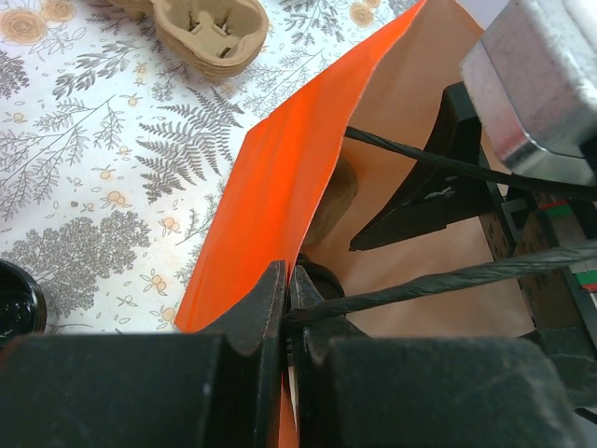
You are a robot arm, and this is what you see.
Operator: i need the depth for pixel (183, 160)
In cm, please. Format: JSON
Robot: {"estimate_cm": 40.4}
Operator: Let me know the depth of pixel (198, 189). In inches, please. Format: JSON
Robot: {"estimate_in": 15.9}
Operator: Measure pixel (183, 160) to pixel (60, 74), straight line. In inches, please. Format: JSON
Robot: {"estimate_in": 5.9}
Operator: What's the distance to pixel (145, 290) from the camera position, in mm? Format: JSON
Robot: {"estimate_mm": 365}
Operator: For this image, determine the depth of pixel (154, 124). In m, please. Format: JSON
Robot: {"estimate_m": 0.400}
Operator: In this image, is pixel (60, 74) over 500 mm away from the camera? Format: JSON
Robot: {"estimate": false}
